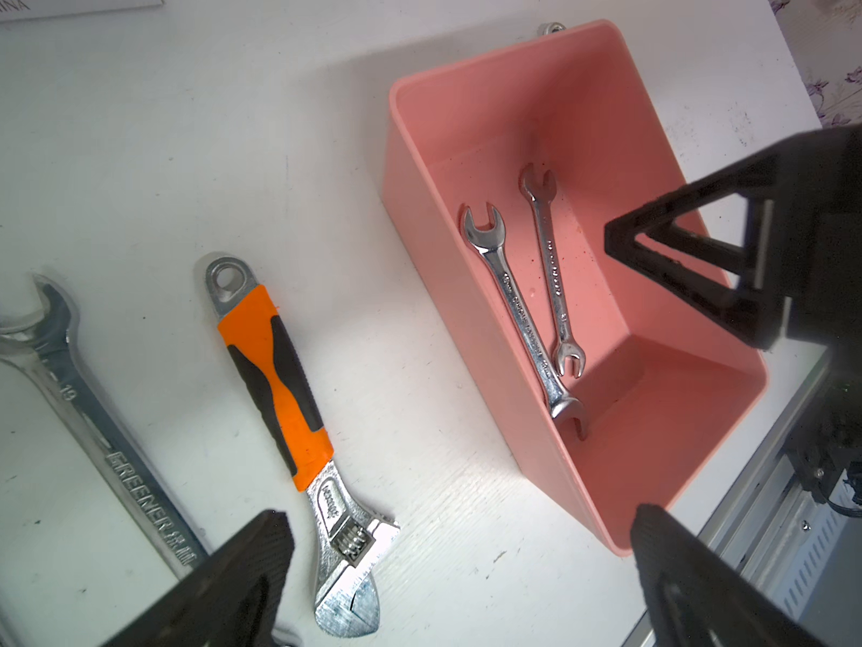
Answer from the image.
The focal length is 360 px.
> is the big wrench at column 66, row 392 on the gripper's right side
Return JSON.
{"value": false}
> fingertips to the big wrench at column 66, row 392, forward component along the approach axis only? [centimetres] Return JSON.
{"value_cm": 7.1}
